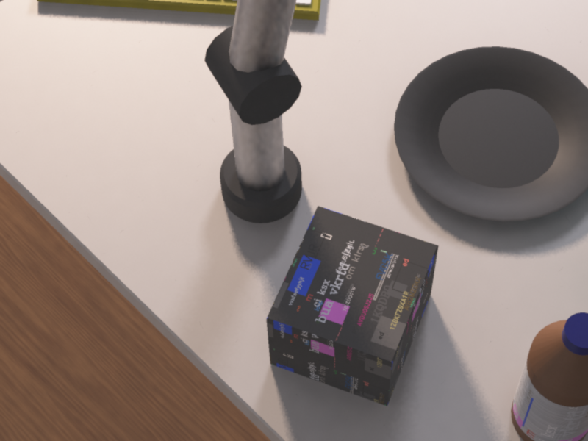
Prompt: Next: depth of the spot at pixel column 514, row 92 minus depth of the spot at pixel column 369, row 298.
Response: 0.21 m

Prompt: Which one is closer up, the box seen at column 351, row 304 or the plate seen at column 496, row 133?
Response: the box

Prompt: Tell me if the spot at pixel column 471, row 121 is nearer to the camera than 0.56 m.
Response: no

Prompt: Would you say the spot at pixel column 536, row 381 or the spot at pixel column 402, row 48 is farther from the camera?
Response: the spot at pixel column 402, row 48

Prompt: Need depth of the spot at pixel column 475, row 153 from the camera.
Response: 1.26 m

